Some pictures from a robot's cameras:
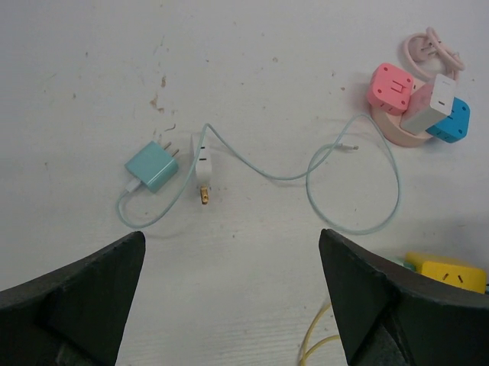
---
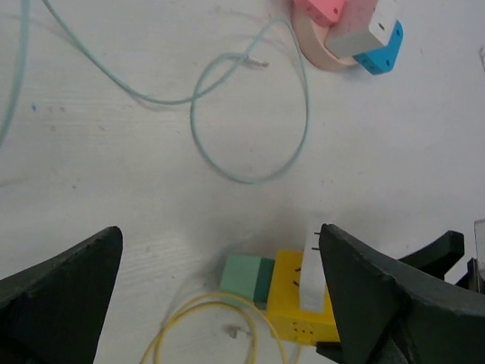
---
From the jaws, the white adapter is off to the right as seen in the photo.
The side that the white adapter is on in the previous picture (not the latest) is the right.
